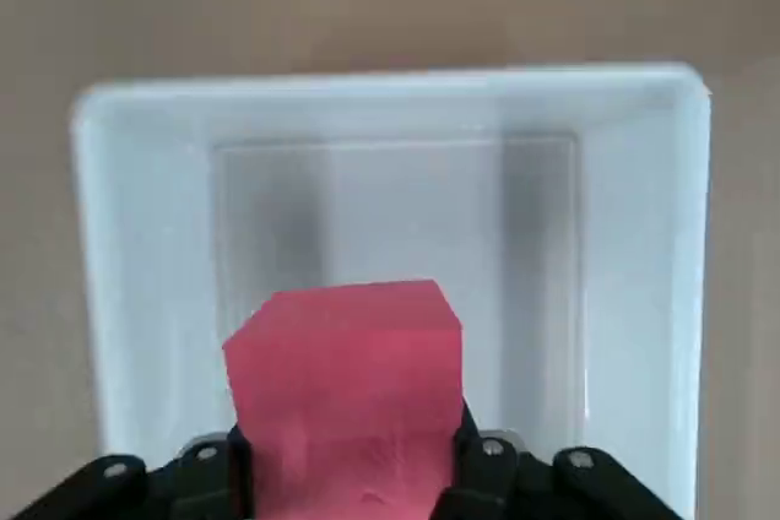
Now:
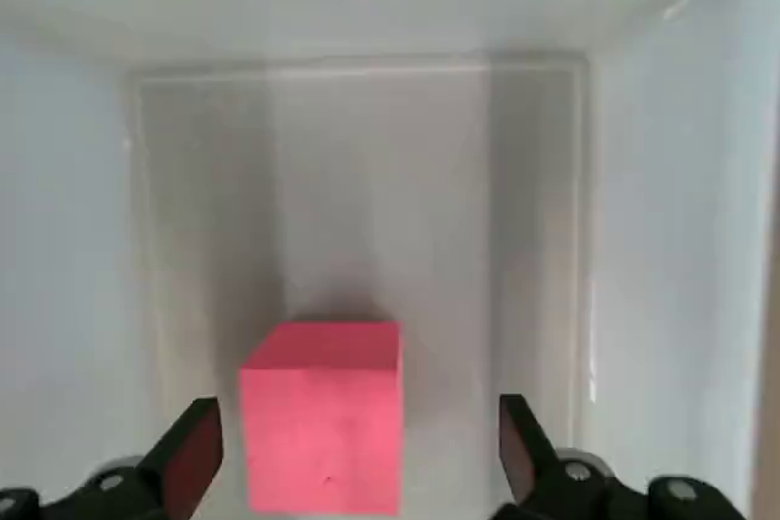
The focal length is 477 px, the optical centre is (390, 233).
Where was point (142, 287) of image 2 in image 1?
[216, 317]
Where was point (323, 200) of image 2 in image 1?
[366, 246]
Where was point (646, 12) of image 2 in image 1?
[620, 113]
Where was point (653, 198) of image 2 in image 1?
[629, 249]
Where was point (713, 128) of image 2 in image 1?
[667, 205]
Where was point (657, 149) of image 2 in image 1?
[631, 213]
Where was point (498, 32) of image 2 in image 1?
[508, 118]
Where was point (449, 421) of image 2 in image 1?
hidden
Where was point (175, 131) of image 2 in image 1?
[247, 190]
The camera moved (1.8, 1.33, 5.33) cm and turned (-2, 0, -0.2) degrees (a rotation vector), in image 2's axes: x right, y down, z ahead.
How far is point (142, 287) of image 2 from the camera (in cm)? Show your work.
In image 1: (216, 317)
Lens distortion: small
Corrected for the turn = (216, 317) rotated by (2, 0, 0.2) degrees = (217, 299)
Parallax in x = 217 - 142 = 75 px
Pixels from centre = 217 - 390 = -173 px
Depth = (focal length · move right - pixels from centre · move ahead) / parallax = (477 · 1.8 - (-173) · 5.33) / 75 = (858.6 - (-922.09)) / 75 = 1780.69 / 75 = 23.7 cm
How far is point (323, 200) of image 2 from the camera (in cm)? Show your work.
In image 1: (366, 246)
Lens distortion: small
Corrected for the turn = (366, 246) rotated by (2, 0, 0.2) degrees = (366, 229)
Parallax in x = 366 - 323 = 43 px
Pixels from centre = 366 - 390 = -24 px
Depth = (focal length · move right - pixels from centre · move ahead) / parallax = (477 · 1.8 - (-24) · 5.33) / 43 = (858.6 - (-127.92)) / 43 = 986.52 / 43 = 22.9 cm
